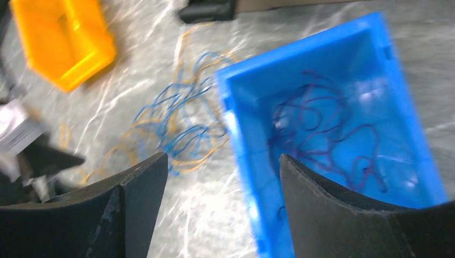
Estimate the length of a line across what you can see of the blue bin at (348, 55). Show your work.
Real size ≈ 15.0 cm
Opposite edges: (240, 168), (413, 106)
Size in pixels = √((413 − 240)² + (168 − 106)²) = 184 px
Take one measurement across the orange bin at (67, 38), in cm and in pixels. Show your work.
Real size ≈ 13.7 cm
Opposite edges: (24, 50), (106, 26)
Size in pixels = √((106 − 24)² + (50 − 26)²) = 85 px
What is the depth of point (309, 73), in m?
0.262
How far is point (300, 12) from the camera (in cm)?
31.9
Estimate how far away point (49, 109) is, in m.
0.478
